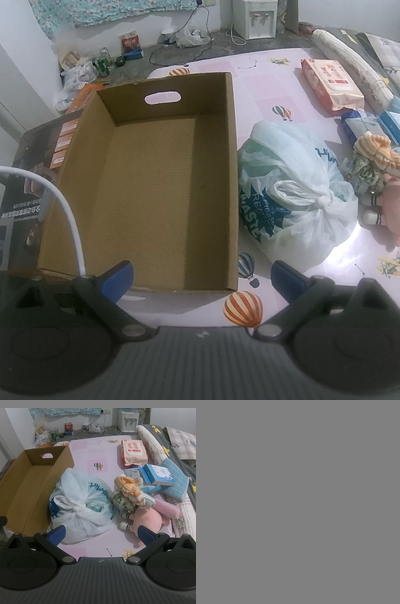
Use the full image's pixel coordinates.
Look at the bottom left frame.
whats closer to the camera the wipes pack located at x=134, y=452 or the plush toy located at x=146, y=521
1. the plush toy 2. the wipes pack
1. the plush toy
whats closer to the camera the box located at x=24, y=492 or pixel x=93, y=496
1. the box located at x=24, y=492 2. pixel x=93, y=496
2. pixel x=93, y=496
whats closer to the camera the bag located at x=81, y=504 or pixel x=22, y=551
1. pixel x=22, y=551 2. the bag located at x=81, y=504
1. pixel x=22, y=551
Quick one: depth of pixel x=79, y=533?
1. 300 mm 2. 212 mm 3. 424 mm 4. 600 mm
1. 300 mm
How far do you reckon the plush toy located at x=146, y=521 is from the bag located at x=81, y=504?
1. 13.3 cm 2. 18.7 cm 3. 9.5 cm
2. 18.7 cm
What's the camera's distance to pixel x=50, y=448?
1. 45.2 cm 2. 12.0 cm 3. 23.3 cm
1. 45.2 cm
